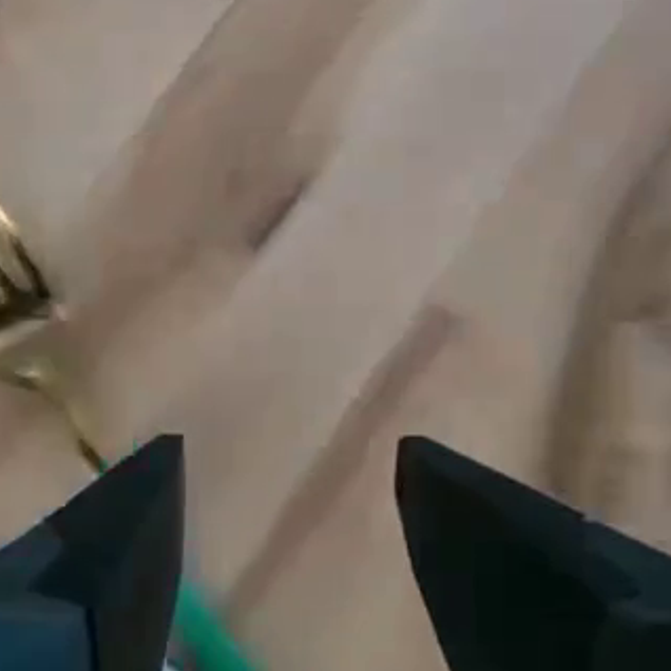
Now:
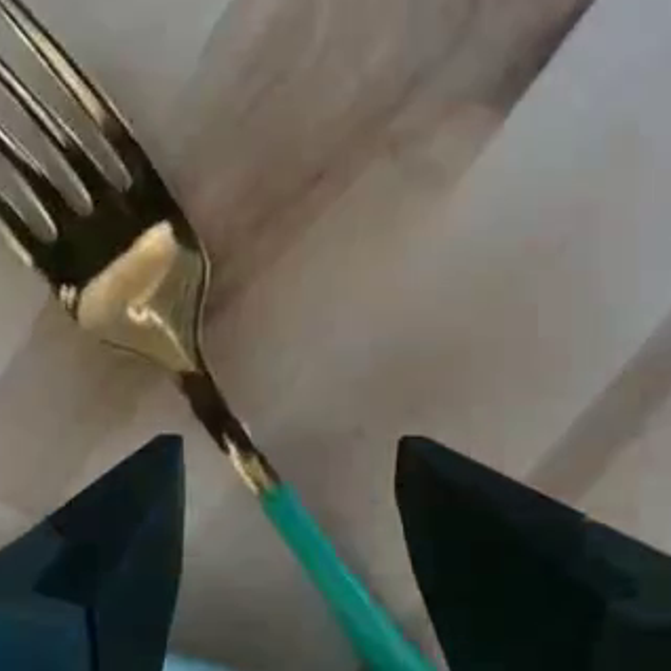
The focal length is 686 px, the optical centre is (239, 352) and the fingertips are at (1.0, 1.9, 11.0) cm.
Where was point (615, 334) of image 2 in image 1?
[330, 395]
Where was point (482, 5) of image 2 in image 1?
[239, 188]
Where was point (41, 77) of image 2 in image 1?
out of view
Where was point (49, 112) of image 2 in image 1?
out of view
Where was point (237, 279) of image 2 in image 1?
[96, 348]
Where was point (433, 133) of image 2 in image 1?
[213, 262]
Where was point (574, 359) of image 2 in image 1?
[311, 410]
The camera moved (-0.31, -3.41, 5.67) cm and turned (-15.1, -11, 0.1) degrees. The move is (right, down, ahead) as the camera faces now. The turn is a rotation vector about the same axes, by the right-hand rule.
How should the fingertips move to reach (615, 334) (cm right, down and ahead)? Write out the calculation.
Match in image 1: (330, 395)
Lens distortion: small
Without the rotation = (330, 395) rotated by (15.1, 11, -0.1) degrees = (473, 209)
Parallax in x = 473 − 615 = -142 px
Pixels from centre = 473 − 239 = 234 px
Depth = (focal length × move right − pixels from centre × move ahead) / parallax = (686 × (-0.31) − 234 × 5.67) / (-142) = (-212.66 − 1326.78) / (-142) = -1539.44 / (-142) = 10.8 cm
Right of the camera = (x − centre x) × depth / focal length = (615 − 239) × 10.8 / 686 = 5.9 cm
Down from the camera = (y − centre y) × depth / focal length = (334 − 352) × 10.8 / 686 = -0.3 cm
From the fingertips = (right, down, depth) − fingertips = (5.9, -0.3, 10.8) − (1.0, 1.9, 11.0) = (4.9, -2.2, -0.2) cm
Between the fingers? no
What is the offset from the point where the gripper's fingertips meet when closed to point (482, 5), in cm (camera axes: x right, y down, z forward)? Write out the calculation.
Match in image 1: (239, 188)
Lens distortion: small
Without the rotation = (239, 188) rotated by (15.1, 11, -0.1) degrees = (380, -28)
Parallax in x = 380 − 482 = -102 px
Pixels from centre = 380 − 239 = 141 px
Depth = (focal length × move right − pixels from centre × move ahead) / parallax = (686 × (-0.31) − 141 × 5.67) / (-102) = (-212.66 − 799.47) / (-102) = -1012.13 / (-102) = 9.9 cm
Right of the camera = (x − centre x) × depth / focal length = (482 − 239) × 9.9 / 686 = 3.5 cm
Down from the camera = (y − centre y) × depth / focal length = (5 − 352) × 9.9 / 686 = -5.0 cm
From the fingertips = (right, down, depth) − fingertips = (3.5, -5.0, 9.9) − (1.0, 1.9, 11.0) = (2.5, -6.9, -1.1) cm
Between the fingers? no
